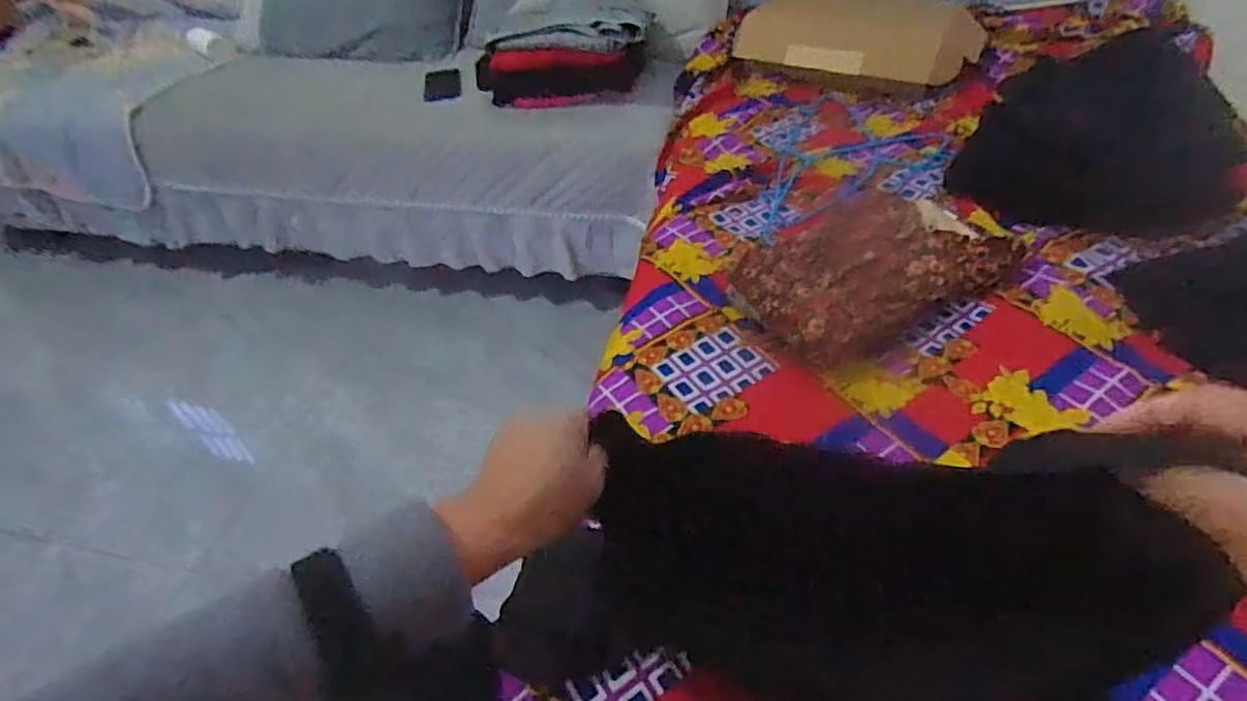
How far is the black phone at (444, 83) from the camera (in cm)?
135.5
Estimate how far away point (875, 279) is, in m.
0.74
